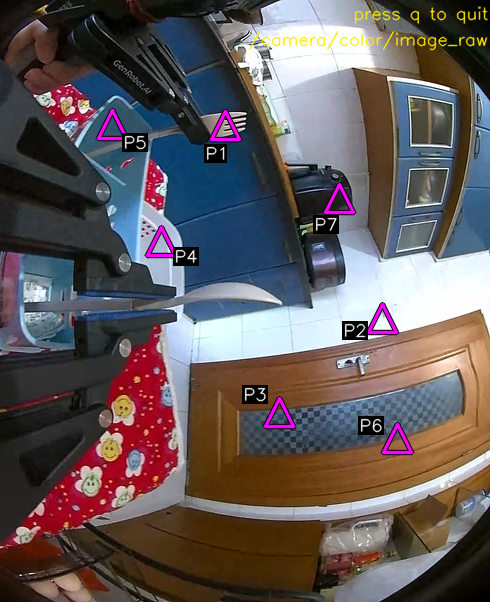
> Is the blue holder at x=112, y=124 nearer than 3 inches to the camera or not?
No
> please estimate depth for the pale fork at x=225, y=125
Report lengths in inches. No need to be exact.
6 inches
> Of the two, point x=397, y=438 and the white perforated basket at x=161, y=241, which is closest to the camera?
The white perforated basket at x=161, y=241
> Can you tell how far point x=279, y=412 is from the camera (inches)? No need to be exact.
43 inches
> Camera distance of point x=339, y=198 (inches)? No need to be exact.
33 inches
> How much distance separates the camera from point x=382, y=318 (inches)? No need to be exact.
43 inches
